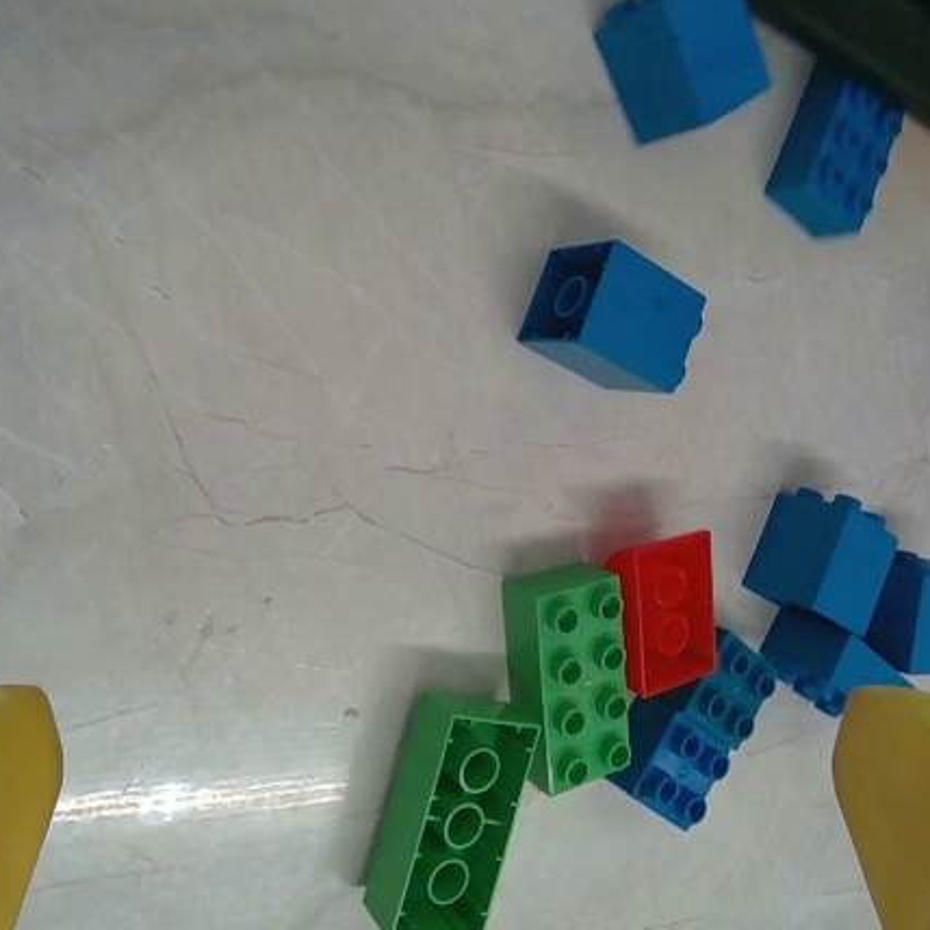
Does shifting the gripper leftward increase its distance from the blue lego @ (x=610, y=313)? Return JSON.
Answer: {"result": true}
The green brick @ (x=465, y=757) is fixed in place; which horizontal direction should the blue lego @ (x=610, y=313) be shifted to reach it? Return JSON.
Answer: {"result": "left"}
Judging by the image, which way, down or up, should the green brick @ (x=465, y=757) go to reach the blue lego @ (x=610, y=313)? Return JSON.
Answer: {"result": "up"}
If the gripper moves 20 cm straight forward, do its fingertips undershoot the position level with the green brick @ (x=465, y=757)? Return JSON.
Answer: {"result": false}
